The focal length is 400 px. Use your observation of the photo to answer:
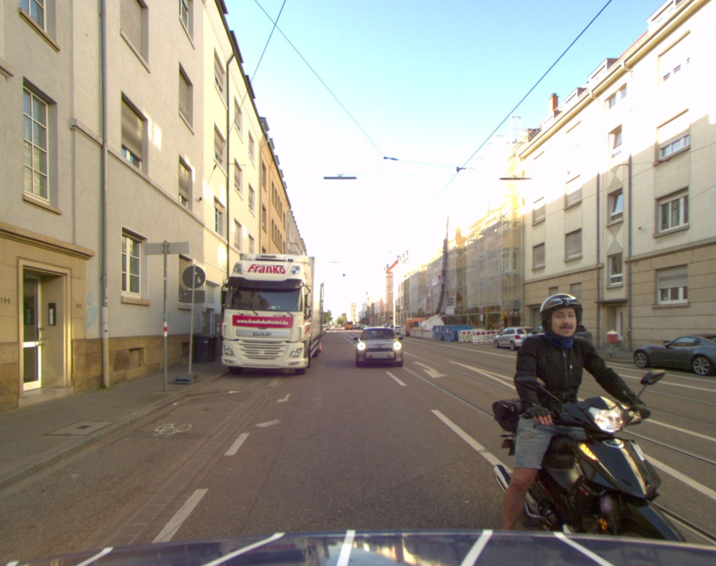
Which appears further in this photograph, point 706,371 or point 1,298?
point 706,371

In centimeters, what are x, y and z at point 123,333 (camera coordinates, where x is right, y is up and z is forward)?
(-586, -128, 991)

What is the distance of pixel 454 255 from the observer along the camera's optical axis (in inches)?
1717

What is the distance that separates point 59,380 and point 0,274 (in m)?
2.37

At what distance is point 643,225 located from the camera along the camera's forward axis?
19881 millimetres

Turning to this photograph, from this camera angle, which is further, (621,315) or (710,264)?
(621,315)

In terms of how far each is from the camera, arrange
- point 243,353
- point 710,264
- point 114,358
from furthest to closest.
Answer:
point 710,264 → point 243,353 → point 114,358

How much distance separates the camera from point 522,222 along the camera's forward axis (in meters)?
31.9

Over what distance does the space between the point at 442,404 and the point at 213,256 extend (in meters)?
13.1

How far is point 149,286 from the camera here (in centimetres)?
1148

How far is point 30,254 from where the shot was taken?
6998 mm

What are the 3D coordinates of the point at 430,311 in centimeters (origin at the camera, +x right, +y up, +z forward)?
(964, -405, 5404)

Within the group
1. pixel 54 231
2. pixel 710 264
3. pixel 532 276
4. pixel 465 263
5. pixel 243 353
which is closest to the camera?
pixel 54 231

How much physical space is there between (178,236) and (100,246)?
489 cm

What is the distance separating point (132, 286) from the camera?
11.3m

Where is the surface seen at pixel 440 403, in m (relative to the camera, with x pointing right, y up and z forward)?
(1.70, -2.51, 8.20)

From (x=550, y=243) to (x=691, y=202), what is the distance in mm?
10937

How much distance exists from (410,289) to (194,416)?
203 ft

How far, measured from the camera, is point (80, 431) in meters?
5.80

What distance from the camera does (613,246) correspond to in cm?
2201

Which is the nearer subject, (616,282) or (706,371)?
(706,371)

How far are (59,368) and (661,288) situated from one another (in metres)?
22.6

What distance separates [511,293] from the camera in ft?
111
